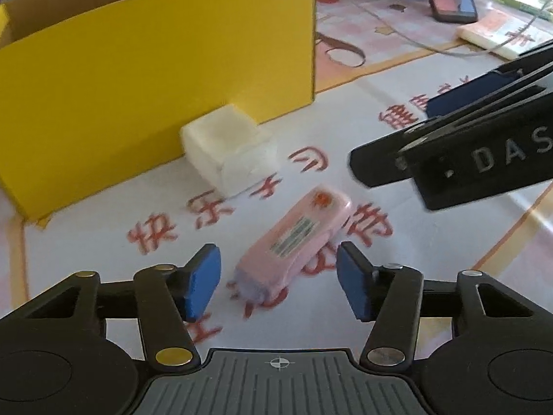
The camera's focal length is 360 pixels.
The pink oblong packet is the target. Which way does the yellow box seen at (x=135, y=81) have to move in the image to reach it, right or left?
right

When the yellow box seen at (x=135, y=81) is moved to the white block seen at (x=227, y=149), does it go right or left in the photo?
right

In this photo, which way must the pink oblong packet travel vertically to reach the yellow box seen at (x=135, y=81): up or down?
up

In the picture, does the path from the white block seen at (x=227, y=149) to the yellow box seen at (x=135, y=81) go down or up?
up

